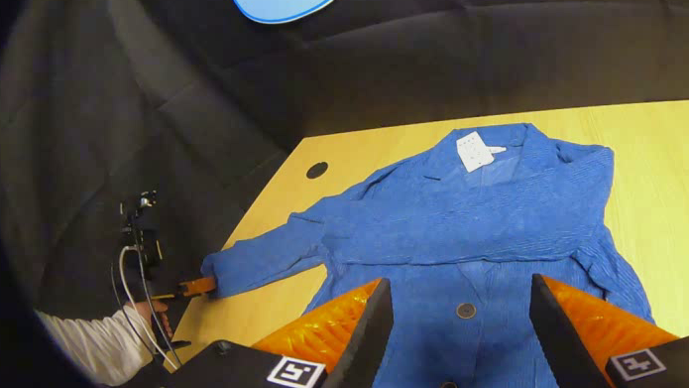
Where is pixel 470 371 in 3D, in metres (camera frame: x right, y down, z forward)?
(0.107, 0.211, 0.261)

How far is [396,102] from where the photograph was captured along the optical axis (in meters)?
0.639

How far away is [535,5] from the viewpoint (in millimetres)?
334

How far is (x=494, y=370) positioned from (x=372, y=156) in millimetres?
511

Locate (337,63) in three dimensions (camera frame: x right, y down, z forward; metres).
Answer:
(-0.028, -0.293, 0.595)

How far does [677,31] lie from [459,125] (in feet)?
1.586

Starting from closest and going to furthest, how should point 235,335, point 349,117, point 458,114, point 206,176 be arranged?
point 235,335
point 458,114
point 349,117
point 206,176

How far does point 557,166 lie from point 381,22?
40.4 cm

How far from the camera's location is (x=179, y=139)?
81.1 centimetres

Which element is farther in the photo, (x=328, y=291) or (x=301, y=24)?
(x=301, y=24)

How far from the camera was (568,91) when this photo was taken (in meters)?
0.439

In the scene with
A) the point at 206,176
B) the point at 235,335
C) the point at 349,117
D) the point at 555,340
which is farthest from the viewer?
the point at 206,176

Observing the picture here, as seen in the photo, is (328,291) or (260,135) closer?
(328,291)

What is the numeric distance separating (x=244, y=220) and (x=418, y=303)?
0.493 metres

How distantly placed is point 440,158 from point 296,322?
48.1cm

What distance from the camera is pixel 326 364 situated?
89mm

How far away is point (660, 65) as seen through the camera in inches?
11.46

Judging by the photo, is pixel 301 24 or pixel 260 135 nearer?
pixel 301 24

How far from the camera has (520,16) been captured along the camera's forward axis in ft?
1.192

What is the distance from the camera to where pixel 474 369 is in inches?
10.25

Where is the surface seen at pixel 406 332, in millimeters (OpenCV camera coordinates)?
(59, 184, 335)

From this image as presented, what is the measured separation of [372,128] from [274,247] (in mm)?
386

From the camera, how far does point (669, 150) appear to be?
0.284m
